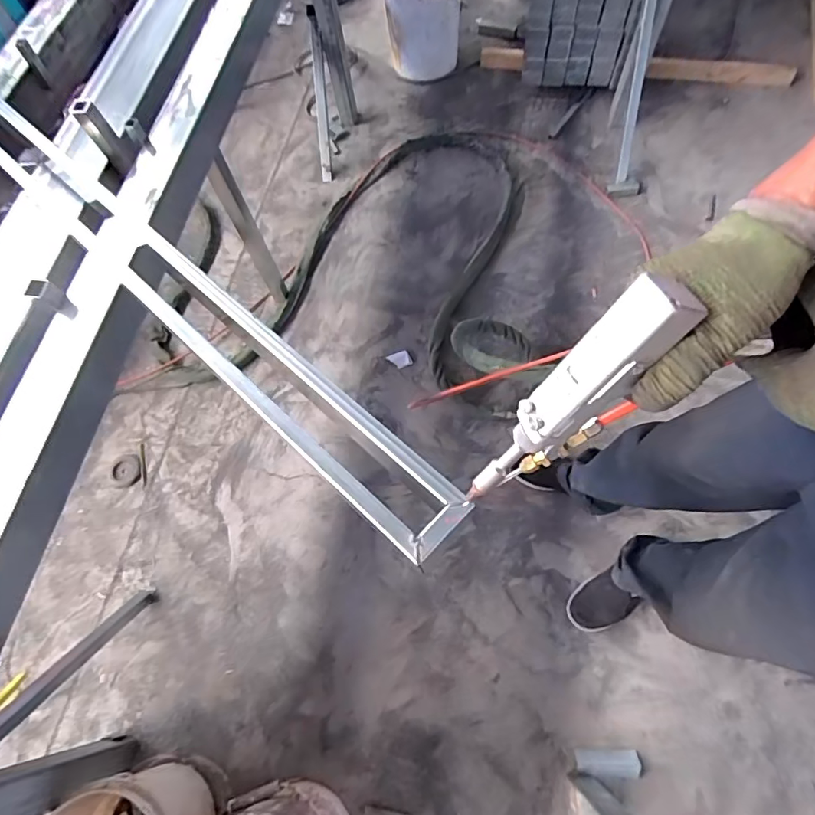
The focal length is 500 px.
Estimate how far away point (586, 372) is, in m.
0.342
